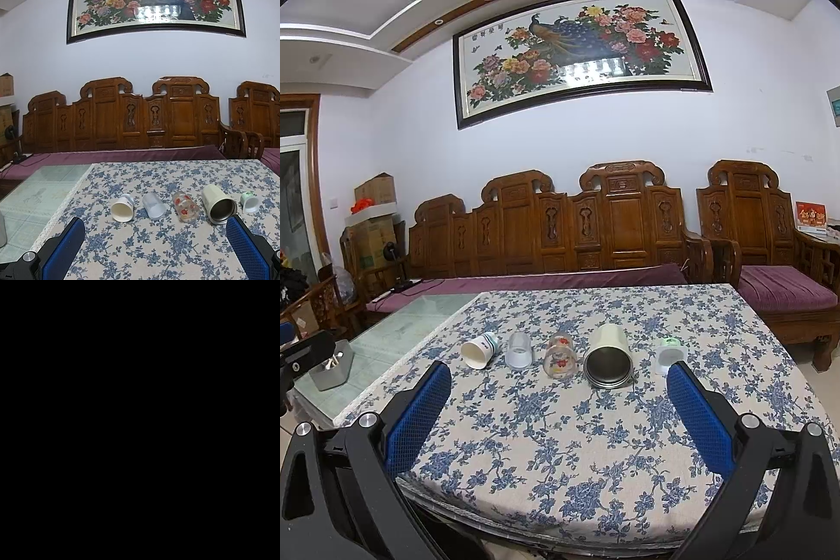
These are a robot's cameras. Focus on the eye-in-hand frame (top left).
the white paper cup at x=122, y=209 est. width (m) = 0.07
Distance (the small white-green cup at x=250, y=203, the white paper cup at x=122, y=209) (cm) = 42
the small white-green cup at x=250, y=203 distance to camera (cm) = 54
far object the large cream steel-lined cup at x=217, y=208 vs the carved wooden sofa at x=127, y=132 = carved wooden sofa
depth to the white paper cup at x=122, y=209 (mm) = 537
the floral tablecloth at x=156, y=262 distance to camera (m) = 0.40
